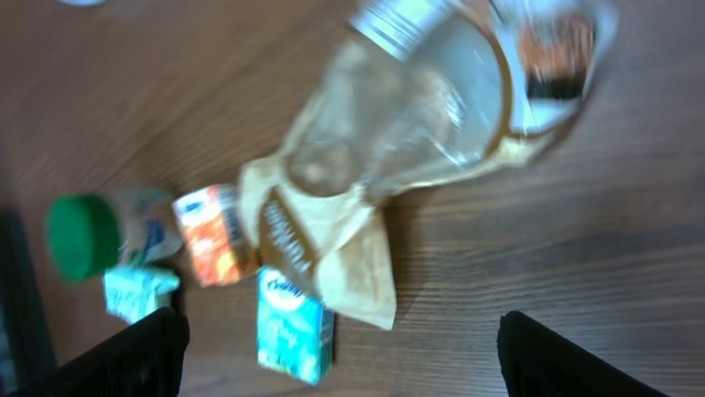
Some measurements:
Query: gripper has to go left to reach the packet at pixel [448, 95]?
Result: no
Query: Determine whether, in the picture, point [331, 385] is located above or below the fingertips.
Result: below
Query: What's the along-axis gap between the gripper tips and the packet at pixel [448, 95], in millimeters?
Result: 90 millimeters
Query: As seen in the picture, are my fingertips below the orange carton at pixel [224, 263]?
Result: yes
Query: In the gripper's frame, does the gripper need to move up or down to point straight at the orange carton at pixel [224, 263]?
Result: down
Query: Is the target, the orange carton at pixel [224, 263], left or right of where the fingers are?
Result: left
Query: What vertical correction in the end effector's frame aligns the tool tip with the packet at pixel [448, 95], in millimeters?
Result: up 47 millimeters
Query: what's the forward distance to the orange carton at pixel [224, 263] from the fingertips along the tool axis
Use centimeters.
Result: 15.5 centimeters
